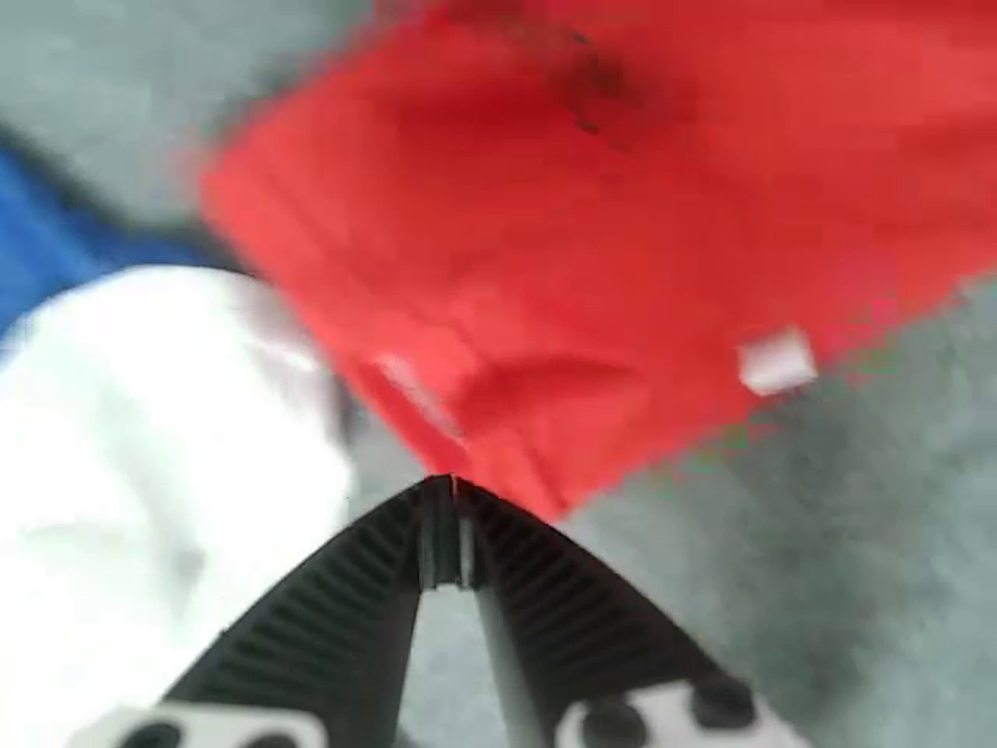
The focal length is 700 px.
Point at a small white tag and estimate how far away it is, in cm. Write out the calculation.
Position in the image: (775, 363)
Edges: (739, 376), (811, 352)
Size in pixels = sqrt((811 - 739)^2 + (376 - 352)^2) = 76 px
True size ≈ 2.1 cm
Distance = focal length * true size / size in pixels = 700 * 2.1 / 76 = 19.3 cm
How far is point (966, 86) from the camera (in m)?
0.171
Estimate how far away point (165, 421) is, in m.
0.184
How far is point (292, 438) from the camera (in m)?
0.178
